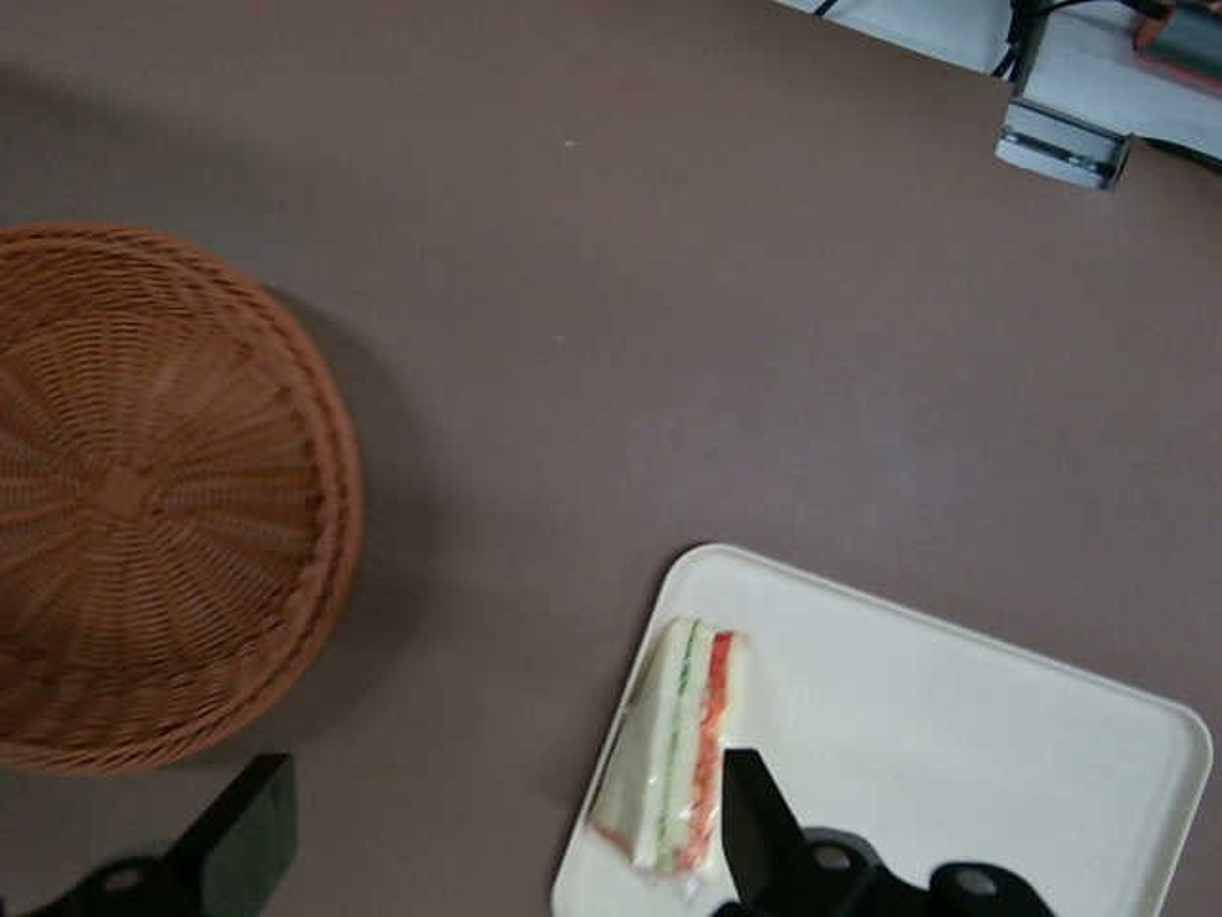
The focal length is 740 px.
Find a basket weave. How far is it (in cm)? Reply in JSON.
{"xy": [180, 469], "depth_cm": 43.8}
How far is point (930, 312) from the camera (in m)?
0.48
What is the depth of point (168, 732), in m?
0.40
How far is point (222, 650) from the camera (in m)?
0.44
